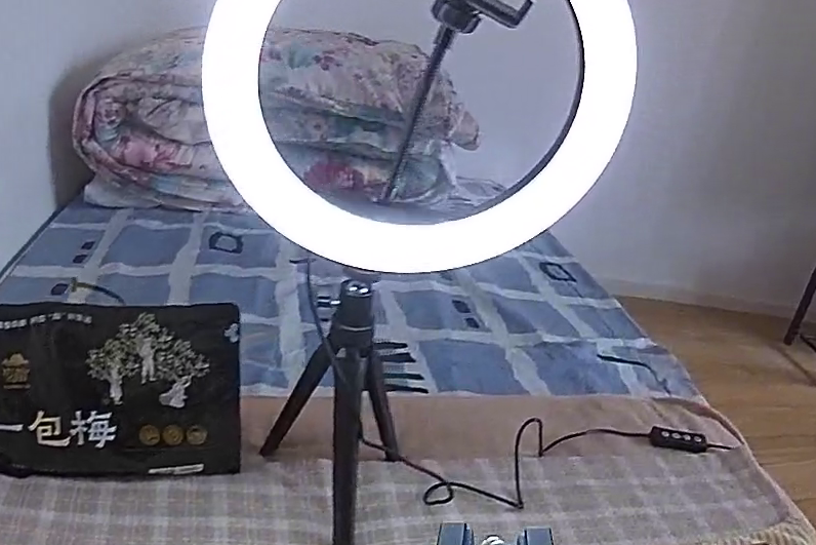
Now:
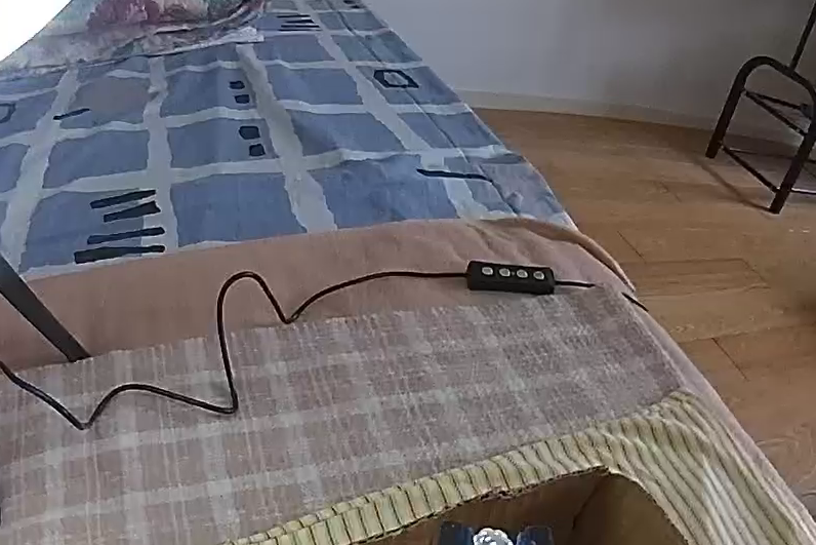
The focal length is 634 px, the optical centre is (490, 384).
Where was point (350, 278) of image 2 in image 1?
[577, 431]
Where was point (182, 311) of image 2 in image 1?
[468, 438]
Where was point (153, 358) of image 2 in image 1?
[457, 467]
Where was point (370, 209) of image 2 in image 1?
[570, 382]
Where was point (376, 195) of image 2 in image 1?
[572, 372]
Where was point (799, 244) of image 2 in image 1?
out of view
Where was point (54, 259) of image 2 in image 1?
hidden
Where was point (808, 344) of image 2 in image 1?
out of view
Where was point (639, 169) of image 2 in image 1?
[728, 355]
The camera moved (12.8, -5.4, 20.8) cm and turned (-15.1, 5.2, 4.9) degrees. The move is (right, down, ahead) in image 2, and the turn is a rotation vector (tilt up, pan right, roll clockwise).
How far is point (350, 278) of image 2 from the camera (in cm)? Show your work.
Match in image 1: (577, 431)
Lens distortion: small
Without the rotation = (577, 431) rotated by (15.1, -5.2, -4.9) degrees = (516, 258)
Disparity in x = 516 − 350 = 166 px
Pixels from centre = 516 − 490 = 26 px
Depth = (focal length × move right − pixels from centre × move ahead) ÷ disparity = (634 × 12.8 − 26 × 20.8) ÷ 166 = (8115.2 − 540.8) ÷ 166 = 7574.4 ÷ 166 = 45.6 cm
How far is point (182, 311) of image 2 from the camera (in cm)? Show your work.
Match in image 1: (468, 438)
Lens distortion: too large to triangulate
Depth by eye ≈ 38.8 cm
